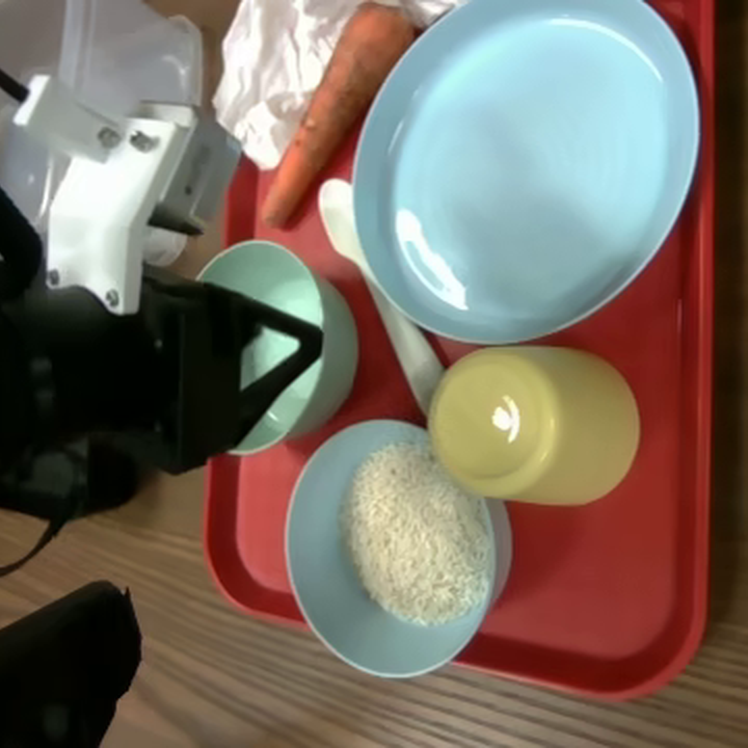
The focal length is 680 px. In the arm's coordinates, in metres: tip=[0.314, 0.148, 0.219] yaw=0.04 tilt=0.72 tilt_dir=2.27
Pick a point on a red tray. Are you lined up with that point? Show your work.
Red tray: pixel (599, 616)
Going straight down, the gripper lands at: (690, 512)
Gap right in the picture ≈ -0.044 m
Gap up in the picture ≈ -0.050 m
Picture right, in the arm's axes = (cos(yaw), sin(yaw)) = (cos(0.04), sin(0.04)) = (0.999, 0.040)
Picture up, in the arm's axes = (-sin(yaw), cos(yaw)) = (-0.040, 0.999)
Move = gap right * picture right + gap up * picture up = -0.044 * (0.999, 0.040) + (-0.050) * (-0.040, 0.999) = (-0.042, -0.052) m
New position = tip + move = (0.314, 0.148) + (-0.042, -0.052) = (0.272, 0.096) m
Distance to move = sqrt((-0.042)^2 + (-0.052)^2) = 0.067 m
Lined up (within 0.02 m)? 0.067 >= 0.02, so no
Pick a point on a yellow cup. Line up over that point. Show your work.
Yellow cup: pixel (532, 412)
Going straight down, the gripper lands at: (690, 512)
Gap right in the picture ≈ -0.042 m
Gap up in the picture ≈ 0.039 m
Picture right, in the arm's axes = (cos(yaw), sin(yaw)) = (cos(0.04), sin(0.04)) = (0.999, 0.040)
Picture up, in the arm's axes = (-sin(yaw), cos(yaw)) = (-0.040, 0.999)
Move = gap right * picture right + gap up * picture up = -0.042 * (0.999, 0.040) + 0.039 * (-0.040, 0.999) = (-0.044, 0.037) m
New position = tip + move = (0.314, 0.148) + (-0.044, 0.037) = (0.270, 0.185) m
Distance to move = sqrt((-0.044)^2 + 0.037^2) = 0.057 m
Lined up already (within 0.02 m)? 0.057 >= 0.02, so no
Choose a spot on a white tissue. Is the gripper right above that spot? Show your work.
White tissue: pixel (279, 42)
Going straight down, the gripper lands at: (690, 512)
Gap right in the picture ≈ -0.228 m
Gap up in the picture ≈ 0.273 m
Picture right, in the arm's axes = (cos(yaw), sin(yaw)) = (cos(0.04), sin(0.04)) = (0.999, 0.040)
Picture up, in the arm's axes = (-sin(yaw), cos(yaw)) = (-0.040, 0.999)
Move = gap right * picture right + gap up * picture up = -0.228 * (0.999, 0.040) + 0.273 * (-0.040, 0.999) = (-0.239, 0.264) m
New position = tip + move = (0.314, 0.148) + (-0.239, 0.264) = (0.075, 0.412) m
Distance to move = sqrt((-0.239)^2 + 0.264^2) = 0.356 m
Lined up (within 0.02 m)? 0.356 >= 0.02, so no
